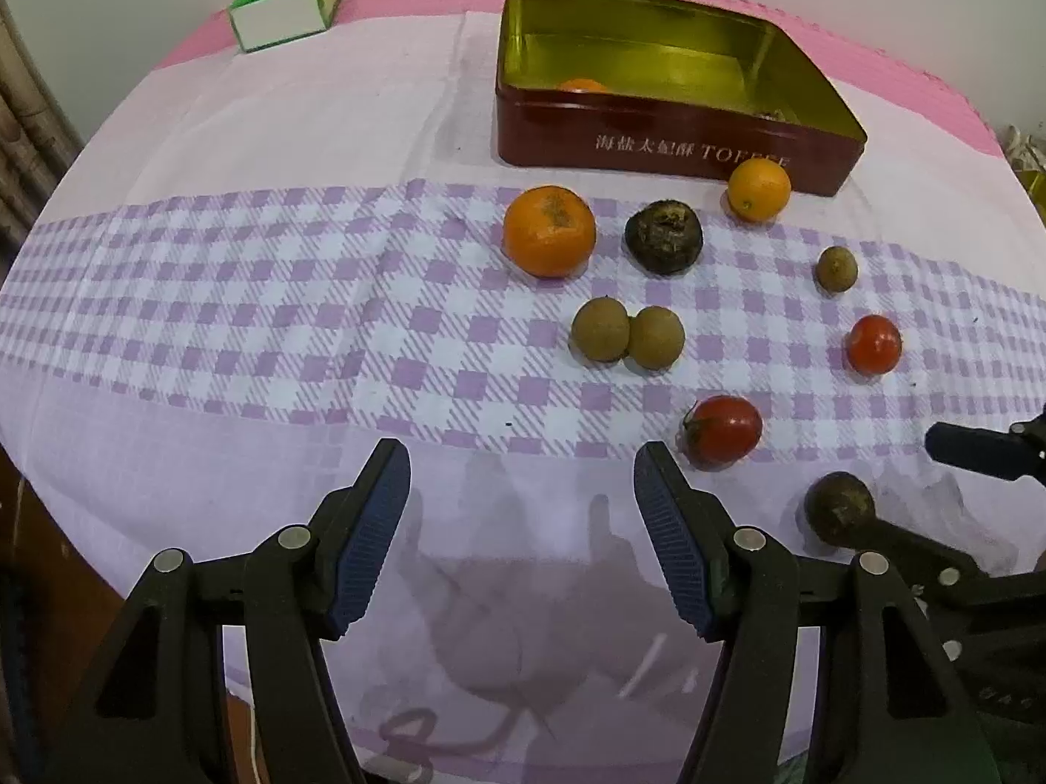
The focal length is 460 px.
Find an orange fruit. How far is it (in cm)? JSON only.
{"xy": [548, 233], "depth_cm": 18.7}
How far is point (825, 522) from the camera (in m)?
0.14
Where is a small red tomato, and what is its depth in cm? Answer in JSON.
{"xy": [873, 343], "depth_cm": 17.4}
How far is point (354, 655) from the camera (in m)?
0.13
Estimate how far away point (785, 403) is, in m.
0.18
